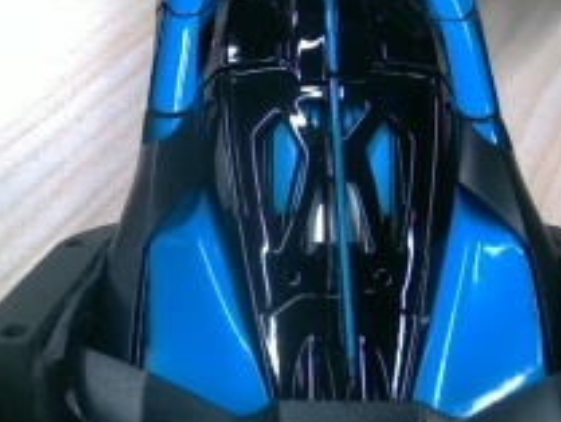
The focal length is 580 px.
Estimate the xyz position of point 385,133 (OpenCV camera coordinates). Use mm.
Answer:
(14, -10, 79)

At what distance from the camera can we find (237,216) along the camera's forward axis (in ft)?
0.244

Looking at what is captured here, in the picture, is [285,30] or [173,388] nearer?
[173,388]

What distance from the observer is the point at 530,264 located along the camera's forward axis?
7.4cm

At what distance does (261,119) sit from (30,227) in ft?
0.208

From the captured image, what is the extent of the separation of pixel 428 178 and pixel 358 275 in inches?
0.68

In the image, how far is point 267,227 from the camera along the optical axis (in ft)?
0.241

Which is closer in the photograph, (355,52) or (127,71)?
(355,52)

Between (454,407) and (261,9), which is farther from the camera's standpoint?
(261,9)

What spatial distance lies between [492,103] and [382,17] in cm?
2.2

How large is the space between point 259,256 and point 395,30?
1.60 inches

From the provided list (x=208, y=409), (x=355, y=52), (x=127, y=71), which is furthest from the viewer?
(x=127, y=71)

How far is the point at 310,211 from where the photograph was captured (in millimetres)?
74

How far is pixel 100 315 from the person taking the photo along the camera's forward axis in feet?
0.248

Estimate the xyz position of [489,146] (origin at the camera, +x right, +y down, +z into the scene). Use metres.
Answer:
(0.030, -0.009, 0.084)

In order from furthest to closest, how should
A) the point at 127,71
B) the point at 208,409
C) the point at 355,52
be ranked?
1. the point at 127,71
2. the point at 355,52
3. the point at 208,409

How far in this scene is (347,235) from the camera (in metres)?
0.072

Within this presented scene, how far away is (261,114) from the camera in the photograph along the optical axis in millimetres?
79

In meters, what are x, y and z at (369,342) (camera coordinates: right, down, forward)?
(0.010, 0.015, 0.068)

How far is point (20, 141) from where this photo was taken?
0.128 m

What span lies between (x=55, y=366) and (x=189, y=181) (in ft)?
0.094

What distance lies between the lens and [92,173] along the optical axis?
0.407 ft
